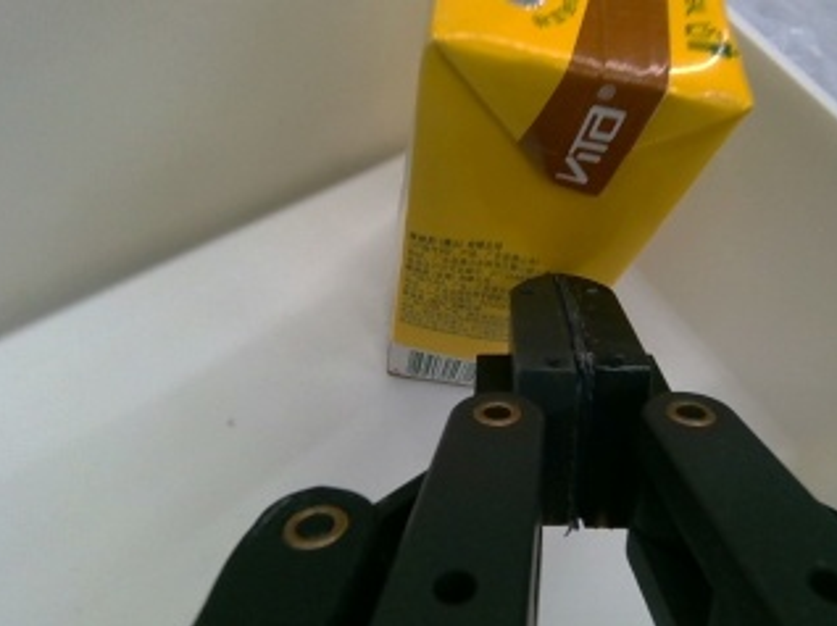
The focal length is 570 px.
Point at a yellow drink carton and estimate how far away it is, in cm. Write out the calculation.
Pixel: (561, 159)
Opposite edges: (408, 176), (680, 199)
Apparent size = √((680 − 408)² + (199 − 176)²) = 273 px
Physical size ≈ 4.0 cm
Depth = focal length × physical size / apparent size = 570 × 4.0 / 273 = 8.4 cm
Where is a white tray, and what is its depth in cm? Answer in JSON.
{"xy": [140, 435], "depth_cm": 14.3}
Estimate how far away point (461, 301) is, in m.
0.107
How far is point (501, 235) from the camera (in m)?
0.094
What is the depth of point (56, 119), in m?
0.118
